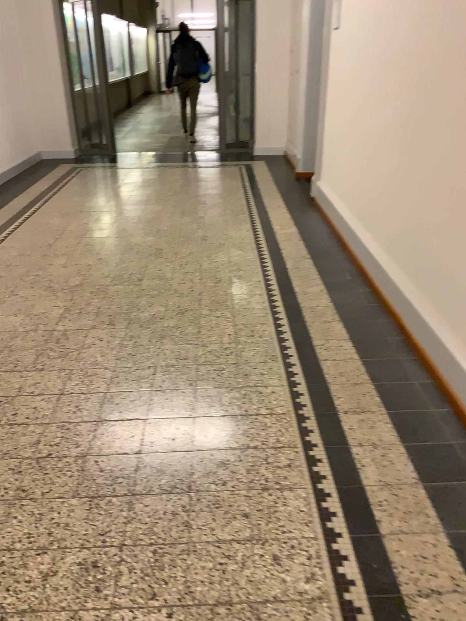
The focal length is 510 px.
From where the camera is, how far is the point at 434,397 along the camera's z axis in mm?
2221

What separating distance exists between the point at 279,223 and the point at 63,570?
3514 millimetres

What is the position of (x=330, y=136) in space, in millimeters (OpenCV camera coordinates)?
(856, -1466, 4484)

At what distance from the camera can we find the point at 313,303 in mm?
3129

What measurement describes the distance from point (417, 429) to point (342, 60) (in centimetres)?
309

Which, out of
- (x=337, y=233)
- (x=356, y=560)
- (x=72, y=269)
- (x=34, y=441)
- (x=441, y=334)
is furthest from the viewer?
(x=337, y=233)

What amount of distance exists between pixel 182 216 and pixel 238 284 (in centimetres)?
162

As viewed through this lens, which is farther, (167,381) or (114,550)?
(167,381)

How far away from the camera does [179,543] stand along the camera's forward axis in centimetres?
159

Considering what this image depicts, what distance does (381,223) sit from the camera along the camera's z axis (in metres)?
3.12

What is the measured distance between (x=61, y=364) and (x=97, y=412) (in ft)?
1.54

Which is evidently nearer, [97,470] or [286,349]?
[97,470]

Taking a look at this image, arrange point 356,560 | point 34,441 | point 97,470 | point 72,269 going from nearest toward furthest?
1. point 356,560
2. point 97,470
3. point 34,441
4. point 72,269

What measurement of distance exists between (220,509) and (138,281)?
204 cm

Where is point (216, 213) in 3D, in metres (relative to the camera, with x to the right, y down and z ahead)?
(-0.15, -0.85, 4.84)

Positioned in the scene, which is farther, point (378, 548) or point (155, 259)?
point (155, 259)

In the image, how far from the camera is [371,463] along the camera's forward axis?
6.20ft

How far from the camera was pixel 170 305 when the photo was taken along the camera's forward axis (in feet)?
10.2

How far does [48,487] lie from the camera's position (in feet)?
5.91

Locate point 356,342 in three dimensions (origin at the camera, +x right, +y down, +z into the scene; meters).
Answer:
(0.65, 0.20, 2.69)

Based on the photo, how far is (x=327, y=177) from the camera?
4.60 m

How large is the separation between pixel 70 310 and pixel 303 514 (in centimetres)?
194

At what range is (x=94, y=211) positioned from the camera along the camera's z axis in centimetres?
496
